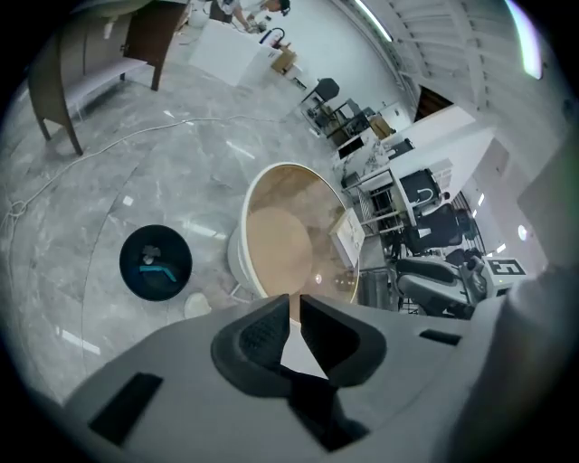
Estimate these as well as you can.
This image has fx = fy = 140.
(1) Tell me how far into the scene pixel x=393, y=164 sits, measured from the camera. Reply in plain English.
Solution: Relative to the camera, pixel x=393, y=164 sits at a depth of 163.2 cm.
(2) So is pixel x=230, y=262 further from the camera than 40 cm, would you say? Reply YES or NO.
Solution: YES
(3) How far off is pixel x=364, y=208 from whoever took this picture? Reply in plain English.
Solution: Seen from the camera, pixel x=364, y=208 lies at a depth of 169.1 cm.
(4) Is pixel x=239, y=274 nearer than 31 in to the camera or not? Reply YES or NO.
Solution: YES
